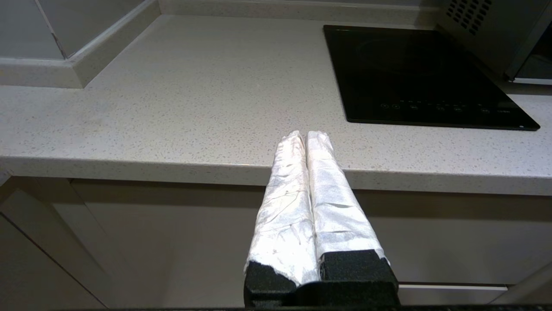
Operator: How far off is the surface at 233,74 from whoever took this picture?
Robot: 556 mm or so.
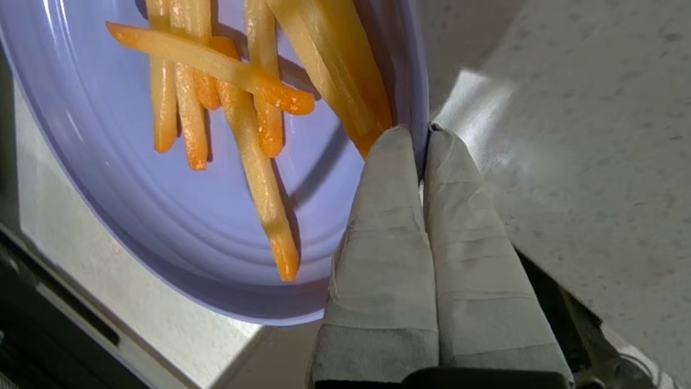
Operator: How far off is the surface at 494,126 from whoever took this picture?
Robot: 179 mm or so.
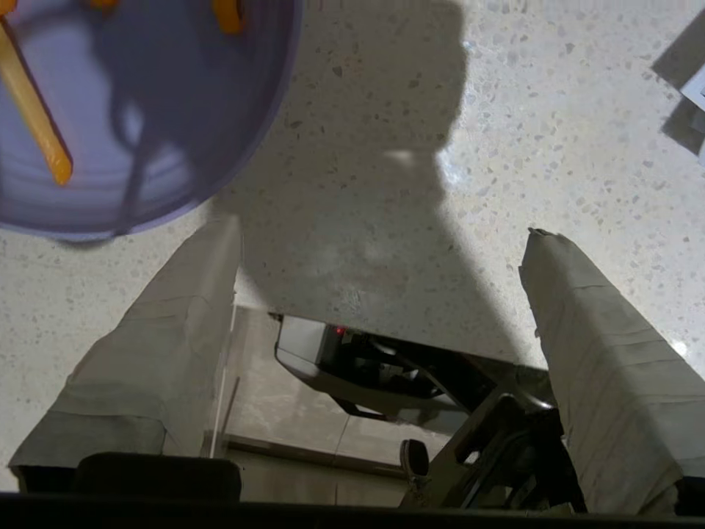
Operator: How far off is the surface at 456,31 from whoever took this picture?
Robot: 182 mm or so.
